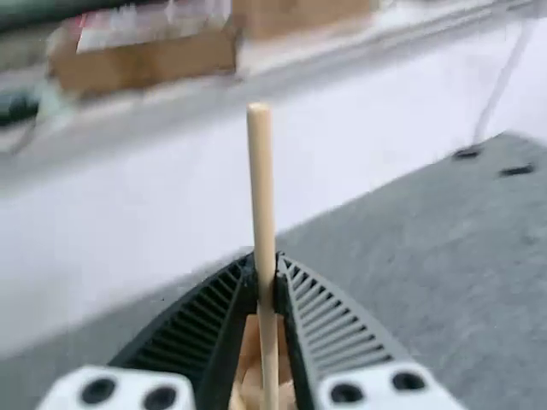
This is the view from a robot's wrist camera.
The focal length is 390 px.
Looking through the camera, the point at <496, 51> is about 62.0 centimeters away.
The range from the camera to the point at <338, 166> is 57.6 centimeters.
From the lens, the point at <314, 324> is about 9.5 centimeters away.
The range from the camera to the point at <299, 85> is 48.5 centimeters.
